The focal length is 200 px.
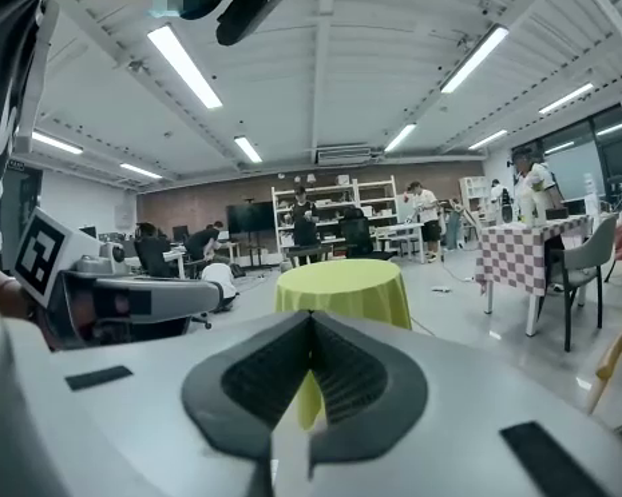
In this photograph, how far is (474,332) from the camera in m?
1.278

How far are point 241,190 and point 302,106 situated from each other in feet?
9.695

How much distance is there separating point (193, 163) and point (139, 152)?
1351 mm

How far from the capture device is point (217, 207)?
16.383ft

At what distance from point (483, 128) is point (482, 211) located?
2416 mm

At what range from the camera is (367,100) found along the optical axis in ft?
8.797

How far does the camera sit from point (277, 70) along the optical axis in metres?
1.853

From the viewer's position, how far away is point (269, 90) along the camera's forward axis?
2.224m

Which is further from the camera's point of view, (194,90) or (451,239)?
(451,239)

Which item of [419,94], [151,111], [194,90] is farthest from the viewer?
[419,94]

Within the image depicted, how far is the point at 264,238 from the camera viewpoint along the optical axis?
5292mm

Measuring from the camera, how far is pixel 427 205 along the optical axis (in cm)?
361.5

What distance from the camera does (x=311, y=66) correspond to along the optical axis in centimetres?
183.9

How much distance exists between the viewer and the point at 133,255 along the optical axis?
7.598ft

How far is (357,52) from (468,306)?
3.059 meters

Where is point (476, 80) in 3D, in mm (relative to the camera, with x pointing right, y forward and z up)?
(2638, 1864, 2483)

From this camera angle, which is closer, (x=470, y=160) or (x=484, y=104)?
(x=484, y=104)

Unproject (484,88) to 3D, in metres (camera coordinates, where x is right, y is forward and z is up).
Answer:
(2.974, 2.013, 2.531)

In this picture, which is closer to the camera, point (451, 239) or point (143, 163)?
point (143, 163)

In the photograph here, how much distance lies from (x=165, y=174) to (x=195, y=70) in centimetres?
412.5

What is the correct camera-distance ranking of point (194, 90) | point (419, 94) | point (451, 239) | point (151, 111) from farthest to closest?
point (451, 239) > point (419, 94) > point (151, 111) > point (194, 90)

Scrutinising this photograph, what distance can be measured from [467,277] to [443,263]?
3.228 ft

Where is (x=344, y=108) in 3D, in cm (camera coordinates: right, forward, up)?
(58.5, 289.9, 239.4)
